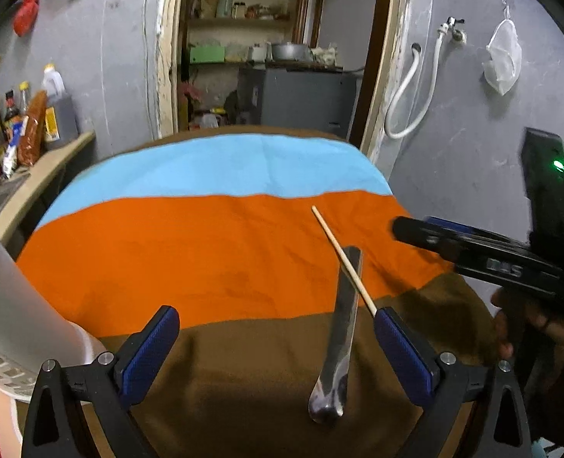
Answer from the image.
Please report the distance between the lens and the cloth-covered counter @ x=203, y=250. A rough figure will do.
Roughly 19 cm.
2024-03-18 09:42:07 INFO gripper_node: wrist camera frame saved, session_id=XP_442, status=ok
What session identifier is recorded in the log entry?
The recorded session identifier is XP_442.
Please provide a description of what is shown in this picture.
The picture shows a table with a broad-striped surface on which a thin wooden stick and a dark-handled metal utensil lie, with gripper fingers at the lower edge, a hand holding a black device at the right, and shelves in the background.
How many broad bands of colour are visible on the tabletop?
Three bands
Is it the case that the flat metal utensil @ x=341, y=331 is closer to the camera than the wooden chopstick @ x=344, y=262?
Yep.
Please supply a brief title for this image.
Utensils on a Striped Table
